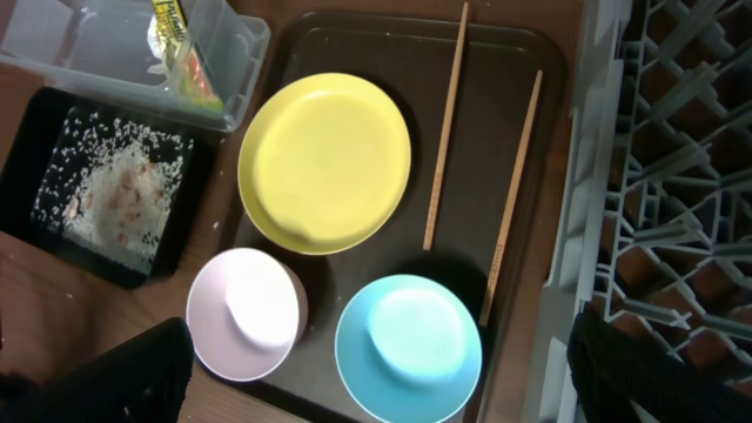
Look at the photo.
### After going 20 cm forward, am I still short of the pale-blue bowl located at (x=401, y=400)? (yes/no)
No

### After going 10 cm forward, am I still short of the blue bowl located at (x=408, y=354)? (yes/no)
Yes

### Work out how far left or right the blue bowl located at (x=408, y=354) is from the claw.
0.031 m right

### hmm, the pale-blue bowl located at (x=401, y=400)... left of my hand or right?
Right

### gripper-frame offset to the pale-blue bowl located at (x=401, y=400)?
0.024 m right / 0.211 m down / 0.156 m forward

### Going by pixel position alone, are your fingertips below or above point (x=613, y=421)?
Above

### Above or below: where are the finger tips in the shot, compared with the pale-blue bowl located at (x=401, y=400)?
Above

